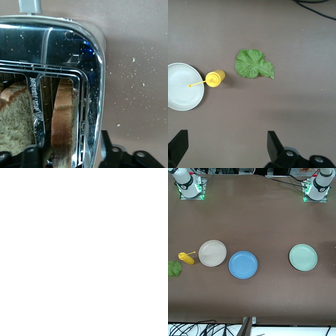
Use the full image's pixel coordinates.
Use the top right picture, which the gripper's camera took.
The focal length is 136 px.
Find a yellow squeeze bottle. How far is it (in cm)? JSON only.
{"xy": [215, 78], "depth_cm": 40.6}
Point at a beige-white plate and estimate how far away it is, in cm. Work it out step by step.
Pixel: (180, 86)
Edge pixels: (180, 62), (180, 110)
Apparent size = 110 − 62 = 48 px
Real size ≈ 19.9 cm
Distance = focal length × real size ÷ apparent size = 136 × 19.9 ÷ 48 = 56.4 cm
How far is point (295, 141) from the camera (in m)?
0.590
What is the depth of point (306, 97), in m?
0.556
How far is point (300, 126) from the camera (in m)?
0.578
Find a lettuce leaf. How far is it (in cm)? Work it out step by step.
Pixel: (252, 63)
Edge pixels: (235, 63), (271, 64)
Apparent size = √((271 − 235)² + (64 − 63)²) = 36 px
Real size ≈ 14.5 cm
Distance = focal length × real size ÷ apparent size = 136 × 14.5 ÷ 36 = 54.8 cm
